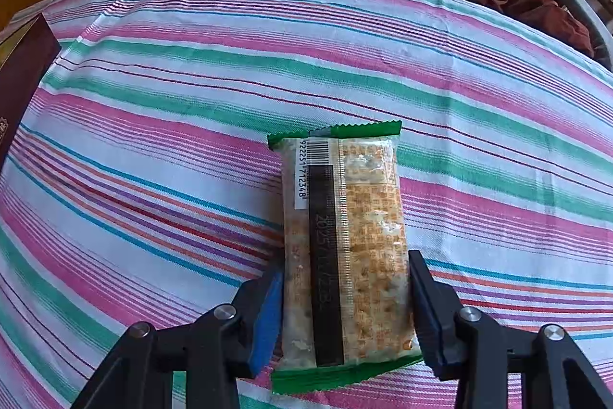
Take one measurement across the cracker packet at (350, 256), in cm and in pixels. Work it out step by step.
Physical span ~ 4.5 cm
Opposite edges: (286, 262), (407, 251)
Span in pixels = sqrt((407 - 286)**2 + (262 - 251)**2) = 121 px
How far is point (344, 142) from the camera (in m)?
0.124
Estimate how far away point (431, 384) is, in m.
0.098
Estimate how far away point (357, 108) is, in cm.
16.2
